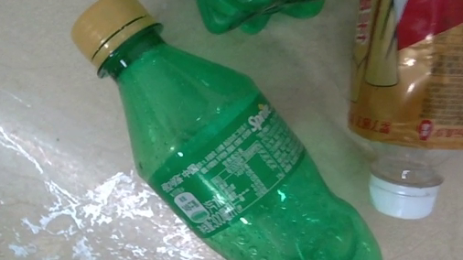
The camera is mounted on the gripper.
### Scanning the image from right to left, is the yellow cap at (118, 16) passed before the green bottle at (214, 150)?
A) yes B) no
B

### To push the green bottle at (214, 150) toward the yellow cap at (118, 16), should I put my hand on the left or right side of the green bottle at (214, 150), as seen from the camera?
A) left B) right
B

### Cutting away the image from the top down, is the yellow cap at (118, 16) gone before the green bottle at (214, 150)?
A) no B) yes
B

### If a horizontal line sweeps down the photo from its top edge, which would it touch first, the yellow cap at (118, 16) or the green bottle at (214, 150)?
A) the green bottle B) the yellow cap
B

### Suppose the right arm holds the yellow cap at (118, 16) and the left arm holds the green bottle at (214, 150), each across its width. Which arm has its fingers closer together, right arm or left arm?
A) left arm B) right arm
B

